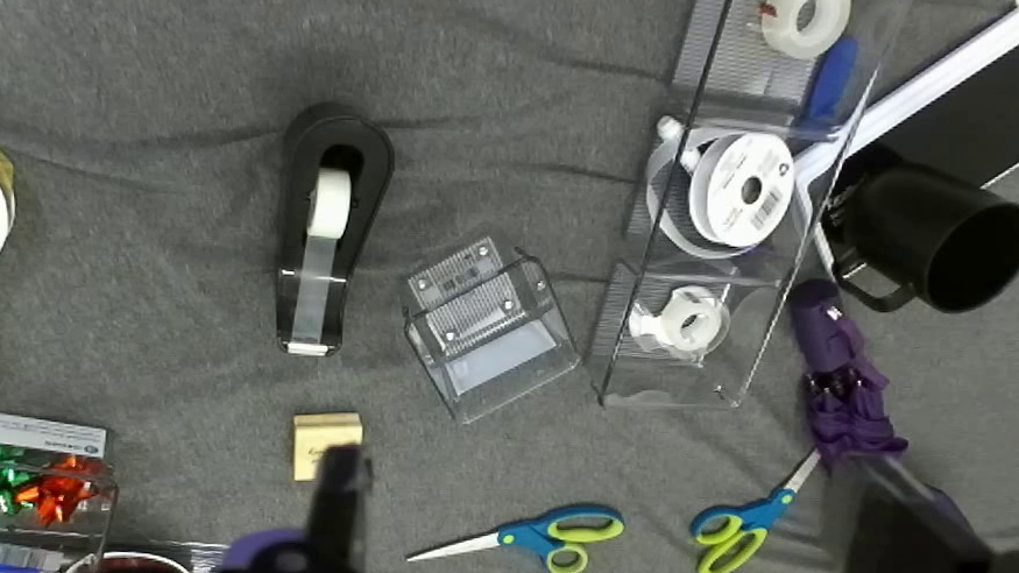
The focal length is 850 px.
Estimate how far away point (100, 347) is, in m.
0.617
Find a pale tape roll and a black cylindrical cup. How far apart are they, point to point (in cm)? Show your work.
Pale tape roll: at (334, 183), depth ~ 52.8 cm
Black cylindrical cup: at (940, 235), depth ~ 57.4 cm
Gap in the image plane ~ 40.1 cm
Depth gap = 57.4 - 52.8 = 4.6 cm
Straight-line distance = sqrt(gap in the image plane**2 + depth gap**2) = sqrt(40.1**2 + 4.6**2) = 40.4 cm
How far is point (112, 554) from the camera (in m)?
0.706
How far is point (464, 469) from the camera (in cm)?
75.7
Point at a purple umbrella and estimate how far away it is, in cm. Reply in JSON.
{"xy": [847, 383], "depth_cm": 74.9}
